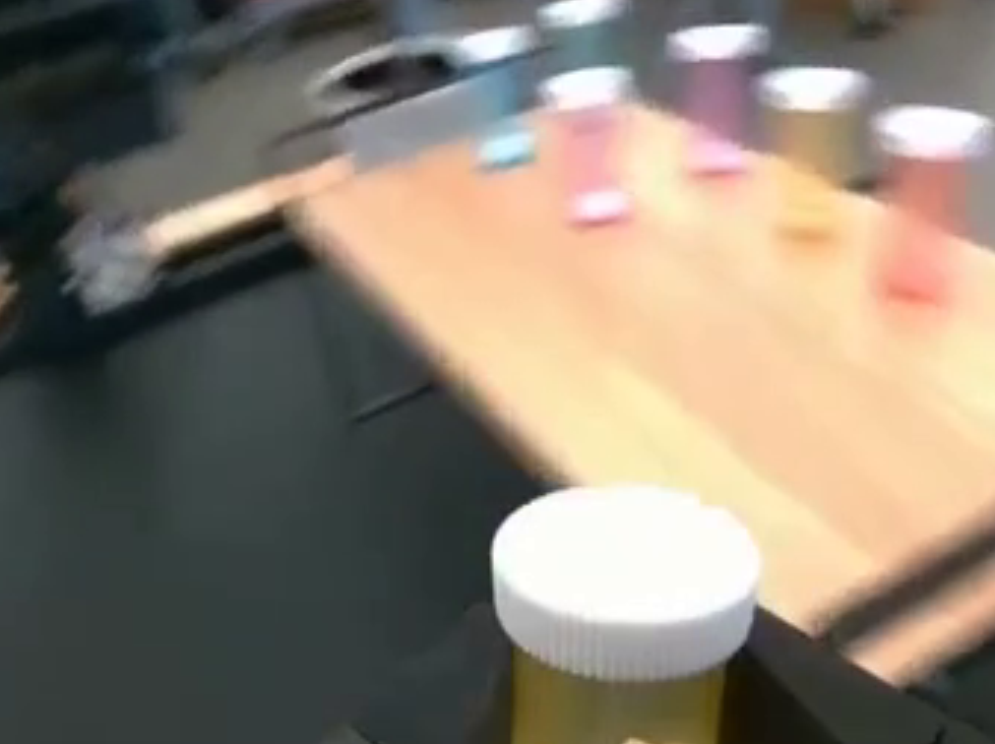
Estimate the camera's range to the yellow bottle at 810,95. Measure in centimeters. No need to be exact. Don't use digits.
thirty-five centimetres
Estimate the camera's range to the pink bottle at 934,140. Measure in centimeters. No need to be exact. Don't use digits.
thirty-one centimetres
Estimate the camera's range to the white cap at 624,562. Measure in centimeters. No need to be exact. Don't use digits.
ten centimetres
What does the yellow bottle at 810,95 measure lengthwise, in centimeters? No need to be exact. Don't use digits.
six centimetres
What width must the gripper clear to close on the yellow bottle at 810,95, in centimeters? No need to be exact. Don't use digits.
three centimetres
